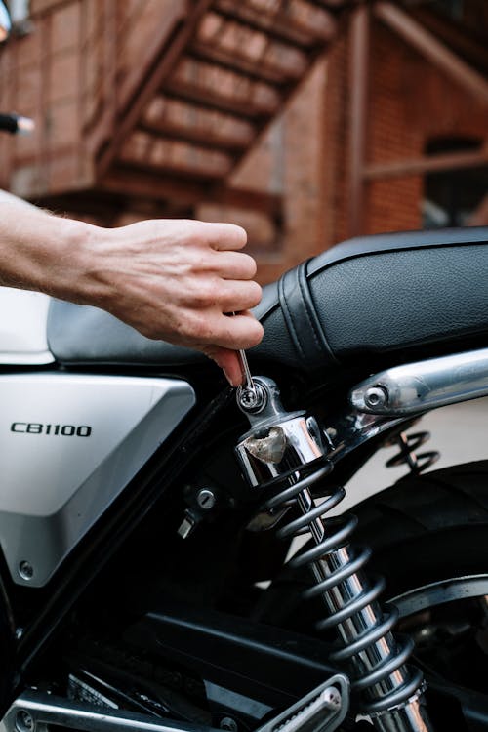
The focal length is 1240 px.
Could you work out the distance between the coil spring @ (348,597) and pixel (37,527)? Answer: Around 31.3 cm
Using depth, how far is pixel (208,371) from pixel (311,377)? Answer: Around 9.8 cm
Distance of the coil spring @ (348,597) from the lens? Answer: Around 100.8 cm
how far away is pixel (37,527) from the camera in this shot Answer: Around 115.0 cm
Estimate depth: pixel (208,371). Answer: Around 109.9 cm
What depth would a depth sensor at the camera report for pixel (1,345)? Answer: Around 117.9 cm
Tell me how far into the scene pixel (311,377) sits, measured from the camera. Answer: Around 105.8 cm
